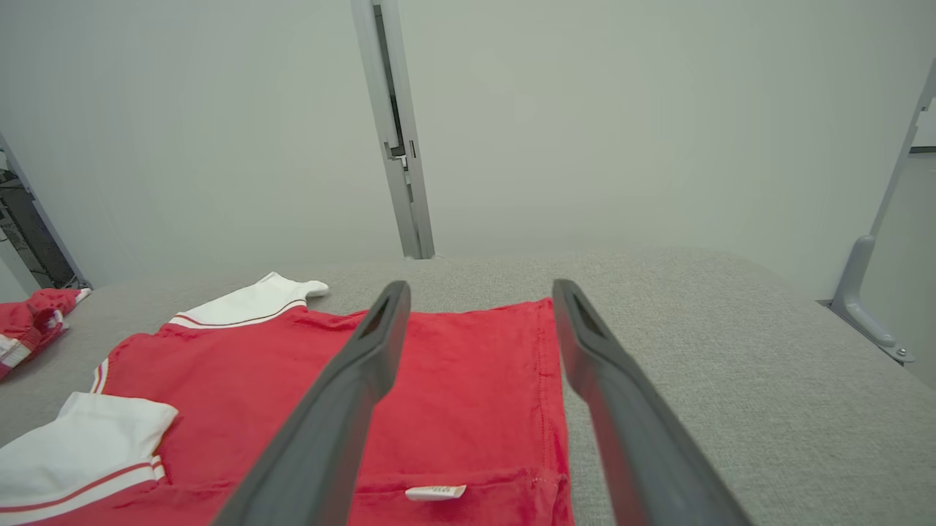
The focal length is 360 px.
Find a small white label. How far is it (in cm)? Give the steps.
Position in the image: (430, 492)
Edges: (405, 494), (463, 492)
Apparent size = √((463 − 405)² + (494 − 492)²) = 58 px
Physical size ≈ 3.1 cm
Distance from the camera = focal length × physical size ÷ apparent size = 360 × 3.1 ÷ 58 = 19.2 cm
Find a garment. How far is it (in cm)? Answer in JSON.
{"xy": [469, 418], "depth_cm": 26.0}
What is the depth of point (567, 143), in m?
0.71
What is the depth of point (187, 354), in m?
0.35
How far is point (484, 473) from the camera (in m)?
0.21
